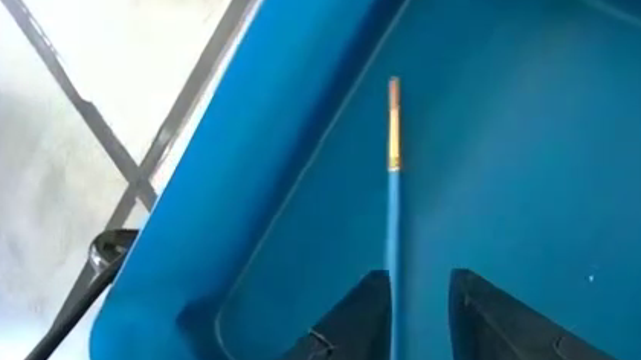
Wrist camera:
**How much more distant from the viewpoint is the surface at 452,136 than the surface at 594,331 (mm)?**
40 millimetres.

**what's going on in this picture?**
a thin paintbrush lies in a blue tray on a tiled surface, with two dark gripper fingers at the bottom edge.

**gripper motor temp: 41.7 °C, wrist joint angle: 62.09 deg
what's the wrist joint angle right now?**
the wrist joint angle is 62.09 deg.

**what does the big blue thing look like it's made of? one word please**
plastic

**Is the blue tray at 615,151 at a shallower depth than the surface at 435,131?**
Yes.

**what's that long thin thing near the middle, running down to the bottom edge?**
it's a thin paintbrush with a blue handle.

